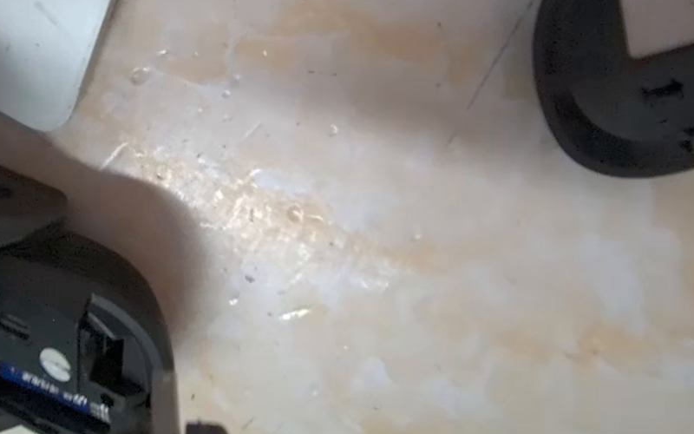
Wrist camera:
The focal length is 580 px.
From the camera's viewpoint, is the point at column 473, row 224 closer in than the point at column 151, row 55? No
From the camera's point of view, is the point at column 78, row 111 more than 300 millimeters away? No
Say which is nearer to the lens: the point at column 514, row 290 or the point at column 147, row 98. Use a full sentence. Comparing the point at column 514, row 290 with the point at column 147, row 98, the nearer to the camera is the point at column 147, row 98.
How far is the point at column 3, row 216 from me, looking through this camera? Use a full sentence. The depth at the point at column 3, row 216 is 134 millimeters.
